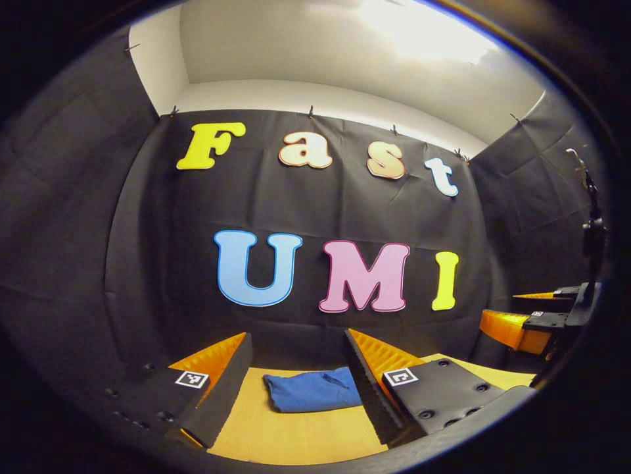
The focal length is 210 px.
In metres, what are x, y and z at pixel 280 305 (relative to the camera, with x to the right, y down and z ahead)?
(-0.127, 0.291, 0.735)

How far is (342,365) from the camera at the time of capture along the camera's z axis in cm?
71.6

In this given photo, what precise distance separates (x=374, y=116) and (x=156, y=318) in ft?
5.443

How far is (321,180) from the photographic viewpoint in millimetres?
871

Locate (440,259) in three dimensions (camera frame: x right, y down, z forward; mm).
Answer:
(580, 109, 846)

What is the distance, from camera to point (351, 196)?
2.827 ft

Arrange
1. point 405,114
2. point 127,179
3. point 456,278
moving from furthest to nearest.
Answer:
point 405,114 → point 456,278 → point 127,179

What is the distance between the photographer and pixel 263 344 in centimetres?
69.3

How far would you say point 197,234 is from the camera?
2.469 ft

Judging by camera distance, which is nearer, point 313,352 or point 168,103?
point 313,352

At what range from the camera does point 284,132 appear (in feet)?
2.986

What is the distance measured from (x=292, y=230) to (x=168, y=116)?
1.093 metres

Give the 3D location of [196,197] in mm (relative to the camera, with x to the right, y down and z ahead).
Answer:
(-508, -201, 785)

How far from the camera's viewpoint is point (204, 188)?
31.39 inches

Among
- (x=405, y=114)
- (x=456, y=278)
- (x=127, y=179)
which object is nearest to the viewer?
(x=127, y=179)

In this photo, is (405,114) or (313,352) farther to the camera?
(405,114)

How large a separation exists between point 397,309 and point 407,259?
23.9 centimetres

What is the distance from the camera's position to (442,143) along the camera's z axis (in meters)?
1.086

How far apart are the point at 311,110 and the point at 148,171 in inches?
36.27

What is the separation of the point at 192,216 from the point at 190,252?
0.561 feet

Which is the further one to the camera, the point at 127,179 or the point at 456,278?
the point at 456,278

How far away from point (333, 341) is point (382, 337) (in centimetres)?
20.7

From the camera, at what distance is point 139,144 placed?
0.682 meters
